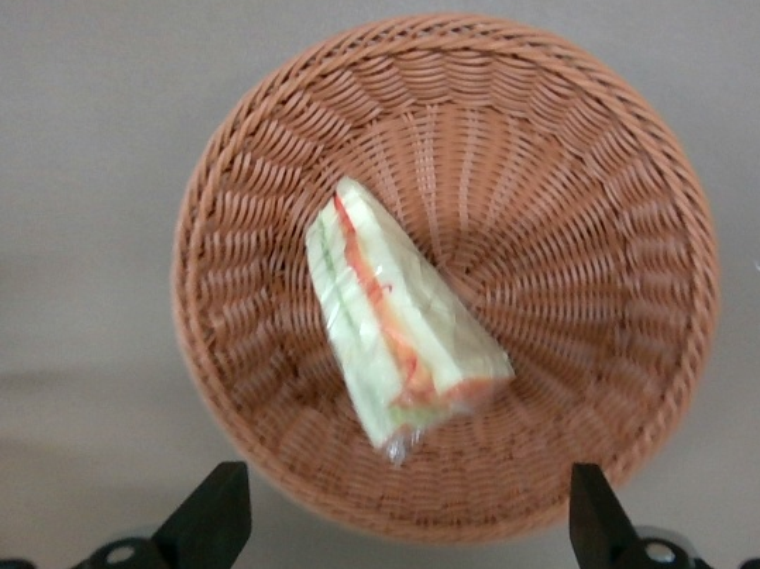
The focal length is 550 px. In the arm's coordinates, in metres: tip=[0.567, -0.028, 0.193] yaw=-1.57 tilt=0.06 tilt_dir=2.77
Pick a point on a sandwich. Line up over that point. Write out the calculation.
Sandwich: at (401, 324)
Spot straight below the gripper: (428, 388)
Error right in the picture ≈ -0.013 m
Error up in the picture ≈ 0.021 m
Picture right, in the arm's axes = (cos(yaw), sin(yaw)) = (cos(-1.57), sin(-1.57)) = (0.001, -1.000)
Picture up, in the arm's axes = (-sin(yaw), cos(yaw)) = (1.000, 0.001)
Move = error right * picture right + error up * picture up = -0.013 * (0.001, -1.000) + 0.021 * (1.000, 0.001) = (0.021, 0.013) m
Target = tip + move = (0.567, -0.028) + (0.021, 0.013) = (0.588, -0.015) m
Distance to move = sqrt(0.021^2 + 0.013^2) = 0.025 m
Lined up before moving (within 0.02 m)? 0.025 >= 0.02, so no
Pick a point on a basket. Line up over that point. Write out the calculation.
Basket: at (564, 231)
Spot straight below the gripper: (428, 388)
Error right in the picture ≈ 0.074 m
Error up in the picture ≈ 0.051 m
Picture right, in the arm's axes = (cos(yaw), sin(yaw)) = (cos(-1.57), sin(-1.57)) = (0.001, -1.000)
Picture up, in the arm's axes = (-sin(yaw), cos(yaw)) = (1.000, 0.001)
Move = error right * picture right + error up * picture up = 0.074 * (0.001, -1.000) + 0.051 * (1.000, 0.001) = (0.051, -0.074) m
Target = tip + move = (0.567, -0.028) + (0.051, -0.074) = (0.618, -0.102) m
Distance to move = sqrt(0.051^2 + (-0.074)^2) = 0.090 m
Lined up before moving (within 0.02 m)? 0.090 >= 0.02, so no
